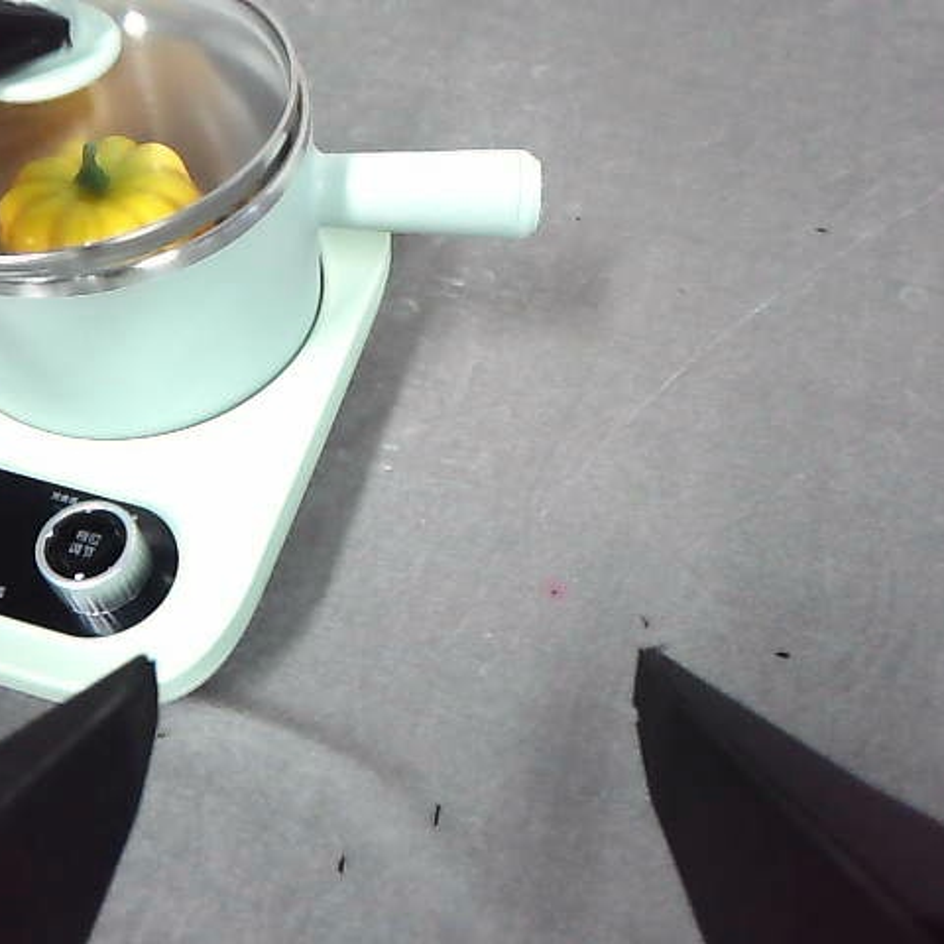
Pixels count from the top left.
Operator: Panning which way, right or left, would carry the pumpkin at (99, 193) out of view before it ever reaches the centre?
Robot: right
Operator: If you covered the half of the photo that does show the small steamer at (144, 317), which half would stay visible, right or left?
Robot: right
